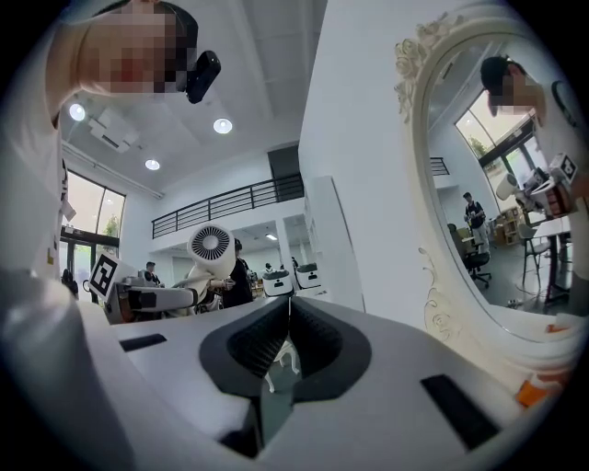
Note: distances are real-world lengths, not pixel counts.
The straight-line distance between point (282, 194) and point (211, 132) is 3.47 meters.
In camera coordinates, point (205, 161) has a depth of 4.49 meters.
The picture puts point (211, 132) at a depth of 3.88 meters.
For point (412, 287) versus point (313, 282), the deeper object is point (313, 282).
